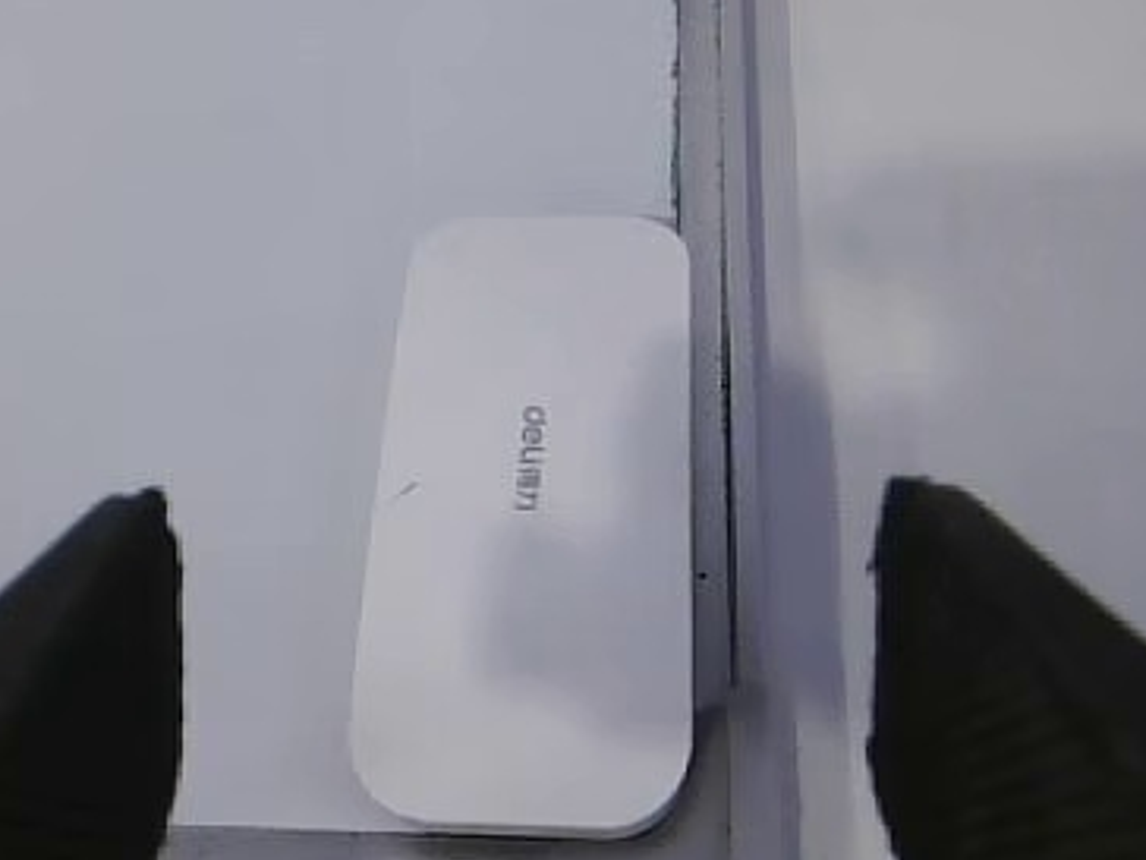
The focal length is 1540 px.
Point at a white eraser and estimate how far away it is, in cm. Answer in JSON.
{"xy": [527, 524], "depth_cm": 29.9}
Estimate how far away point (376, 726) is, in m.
0.283
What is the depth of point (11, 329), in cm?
37.8
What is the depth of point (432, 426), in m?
0.312
